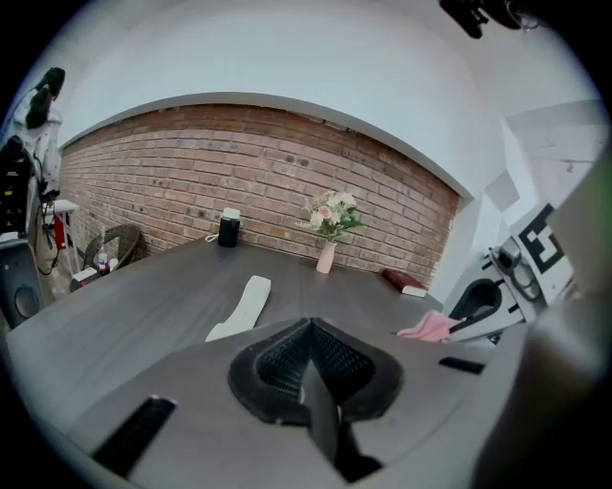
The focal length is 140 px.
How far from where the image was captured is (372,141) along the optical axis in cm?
61.8

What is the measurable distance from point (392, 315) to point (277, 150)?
2.672ft

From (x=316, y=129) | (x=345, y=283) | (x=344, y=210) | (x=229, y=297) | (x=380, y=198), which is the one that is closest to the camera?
(x=229, y=297)

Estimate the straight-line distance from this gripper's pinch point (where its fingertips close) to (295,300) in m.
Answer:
0.261

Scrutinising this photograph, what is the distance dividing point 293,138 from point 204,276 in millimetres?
687

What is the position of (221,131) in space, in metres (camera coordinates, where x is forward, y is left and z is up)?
(0.549, 0.444, 0.585)

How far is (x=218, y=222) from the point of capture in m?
0.655

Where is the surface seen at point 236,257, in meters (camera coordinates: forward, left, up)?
(0.497, 0.266, -0.043)

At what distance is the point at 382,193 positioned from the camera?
0.685 meters

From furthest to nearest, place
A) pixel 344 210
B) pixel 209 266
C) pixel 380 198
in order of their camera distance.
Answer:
pixel 380 198 > pixel 344 210 > pixel 209 266

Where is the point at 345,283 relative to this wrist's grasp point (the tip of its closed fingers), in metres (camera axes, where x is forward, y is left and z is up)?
(0.432, -0.137, -0.093)

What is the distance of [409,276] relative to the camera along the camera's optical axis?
0.707 meters

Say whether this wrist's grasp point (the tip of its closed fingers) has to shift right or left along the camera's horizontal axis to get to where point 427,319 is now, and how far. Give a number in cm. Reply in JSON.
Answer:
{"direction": "right", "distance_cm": 12.7}

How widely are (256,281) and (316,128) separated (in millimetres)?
730

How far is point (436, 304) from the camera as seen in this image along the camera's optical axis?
529 millimetres

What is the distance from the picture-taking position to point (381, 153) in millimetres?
635

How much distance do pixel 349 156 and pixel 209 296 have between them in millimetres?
785

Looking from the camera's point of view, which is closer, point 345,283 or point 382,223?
point 345,283

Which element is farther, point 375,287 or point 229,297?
point 375,287

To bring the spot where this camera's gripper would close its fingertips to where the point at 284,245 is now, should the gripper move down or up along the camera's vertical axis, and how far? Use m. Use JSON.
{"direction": "up", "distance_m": 0.052}

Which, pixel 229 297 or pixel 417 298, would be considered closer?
pixel 229 297

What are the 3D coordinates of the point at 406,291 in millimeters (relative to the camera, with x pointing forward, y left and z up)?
(569, -451, -212)

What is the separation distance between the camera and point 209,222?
0.650m

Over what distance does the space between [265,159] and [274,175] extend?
95 mm

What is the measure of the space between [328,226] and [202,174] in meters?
0.691

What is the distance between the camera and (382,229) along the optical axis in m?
0.730

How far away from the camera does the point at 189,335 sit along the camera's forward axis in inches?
6.43
